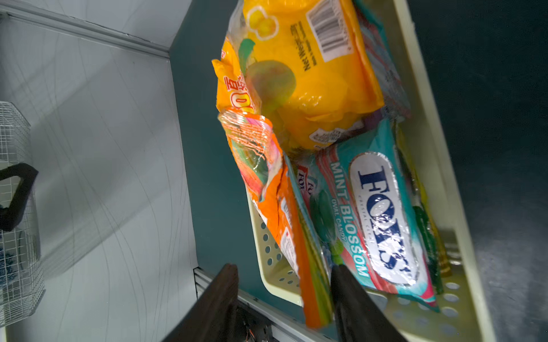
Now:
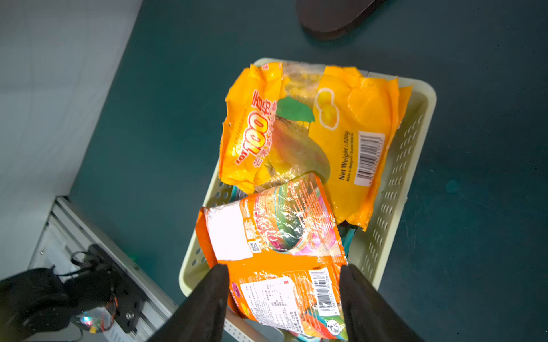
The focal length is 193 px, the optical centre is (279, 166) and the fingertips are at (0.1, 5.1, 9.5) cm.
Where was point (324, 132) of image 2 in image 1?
[268, 44]
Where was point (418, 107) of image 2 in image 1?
out of view
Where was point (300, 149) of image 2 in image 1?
[261, 81]
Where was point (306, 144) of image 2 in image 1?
[260, 69]
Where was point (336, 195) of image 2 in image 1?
[312, 89]
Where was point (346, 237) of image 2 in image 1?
[378, 132]
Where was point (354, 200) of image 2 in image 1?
[338, 77]
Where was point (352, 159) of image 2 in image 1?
[309, 41]
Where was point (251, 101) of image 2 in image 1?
[227, 87]
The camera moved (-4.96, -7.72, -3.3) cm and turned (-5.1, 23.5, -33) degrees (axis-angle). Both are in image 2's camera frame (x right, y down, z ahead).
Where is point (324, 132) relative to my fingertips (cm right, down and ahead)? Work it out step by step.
In image 1: (268, 44)
Lens distortion: small
With the camera's turn undone = (268, 44) rotated by (5.1, -23.5, 33) degrees = (268, 7)
Disparity in y = 7 - 132 = -125 px
Pixels from centre = 7 - 166 = -159 px
Depth = (focal length * move down - pixels from centre * move ahead) / disparity = (193 * (-7.72) - (-159) * (-3.3)) / (-125) = (-1489.96 - 524.7) / (-125) = -2014.66 / (-125) = 16.1 cm
Right of the camera ~ 3.8 cm
Down from the camera ~ -2.7 cm
From the fingertips = (right, down, depth) - fingertips = (3.8, -2.7, 16.1) - (0.1, 5.1, 9.5) = (3.7, -7.8, 6.6) cm
Would the fingertips close on that exact spot? no
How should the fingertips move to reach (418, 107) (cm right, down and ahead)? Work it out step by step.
In image 1: out of view, so can't triangulate
Depth ~ 19.6 cm
Right of the camera ~ 14.1 cm
Down from the camera ~ -5.6 cm
From the fingertips = (right, down, depth) - fingertips = (14.1, -5.6, 19.6) - (0.1, 5.1, 9.5) = (14.0, -10.7, 10.1) cm
Would the fingertips close on that exact spot? no
